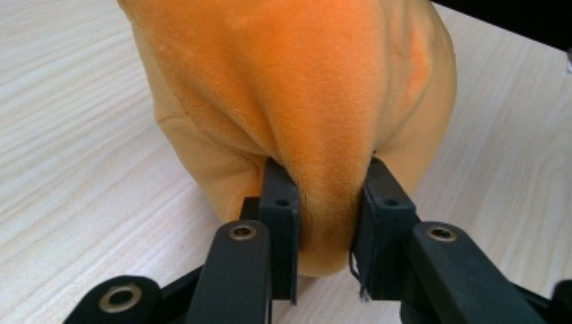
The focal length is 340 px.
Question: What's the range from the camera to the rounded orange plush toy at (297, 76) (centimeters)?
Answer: Maybe 7.6 centimeters.

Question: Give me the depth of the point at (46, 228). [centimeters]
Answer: Roughly 15.1 centimeters from the viewpoint.

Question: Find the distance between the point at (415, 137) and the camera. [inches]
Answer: It's about 4.2 inches away.

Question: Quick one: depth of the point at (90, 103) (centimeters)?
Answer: I'd estimate 20.7 centimeters.

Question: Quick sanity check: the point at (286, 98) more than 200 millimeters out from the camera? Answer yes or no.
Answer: No.

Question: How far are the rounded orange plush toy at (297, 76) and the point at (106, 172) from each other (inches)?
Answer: Roughly 5.4 inches in a straight line.

